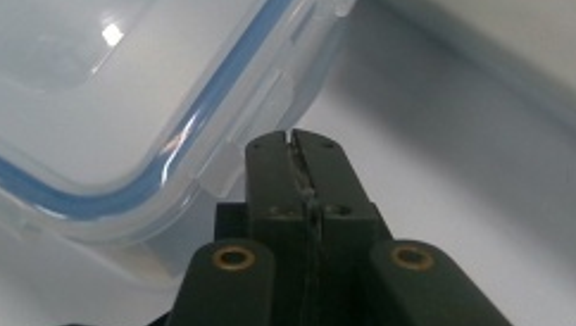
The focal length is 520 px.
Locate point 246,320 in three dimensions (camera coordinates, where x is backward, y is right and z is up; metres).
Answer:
(-0.061, -0.005, -0.018)

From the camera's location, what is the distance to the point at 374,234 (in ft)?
0.270

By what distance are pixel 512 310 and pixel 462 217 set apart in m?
0.028

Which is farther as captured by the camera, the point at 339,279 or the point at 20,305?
the point at 20,305

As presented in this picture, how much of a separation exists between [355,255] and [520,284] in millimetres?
85

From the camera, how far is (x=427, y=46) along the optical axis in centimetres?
18.3

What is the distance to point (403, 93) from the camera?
175 millimetres

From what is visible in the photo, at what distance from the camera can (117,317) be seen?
0.475 ft

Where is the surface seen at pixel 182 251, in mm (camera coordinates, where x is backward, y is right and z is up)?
(-152, -32, -26)

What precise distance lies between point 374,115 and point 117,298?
0.098 meters

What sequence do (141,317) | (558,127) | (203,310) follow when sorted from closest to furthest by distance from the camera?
(203,310), (141,317), (558,127)

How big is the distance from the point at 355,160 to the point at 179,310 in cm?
11.0

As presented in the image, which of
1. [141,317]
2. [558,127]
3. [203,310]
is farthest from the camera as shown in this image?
[558,127]

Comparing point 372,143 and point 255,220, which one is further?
point 372,143

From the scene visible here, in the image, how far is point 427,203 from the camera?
15.7 cm

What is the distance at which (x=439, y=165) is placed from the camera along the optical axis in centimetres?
16.3

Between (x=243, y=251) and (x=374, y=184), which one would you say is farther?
(x=374, y=184)

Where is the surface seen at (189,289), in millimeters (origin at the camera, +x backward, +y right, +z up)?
(-66, -13, -16)

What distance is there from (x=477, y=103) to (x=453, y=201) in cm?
3.6

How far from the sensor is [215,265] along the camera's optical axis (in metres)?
0.072

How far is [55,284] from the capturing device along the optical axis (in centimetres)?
14.9

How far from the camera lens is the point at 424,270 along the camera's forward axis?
0.237ft
